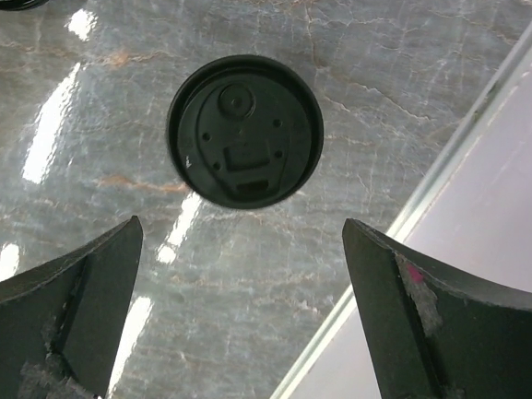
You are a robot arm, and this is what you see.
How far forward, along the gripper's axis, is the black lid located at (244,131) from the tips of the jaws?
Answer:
approx. 2.5 inches
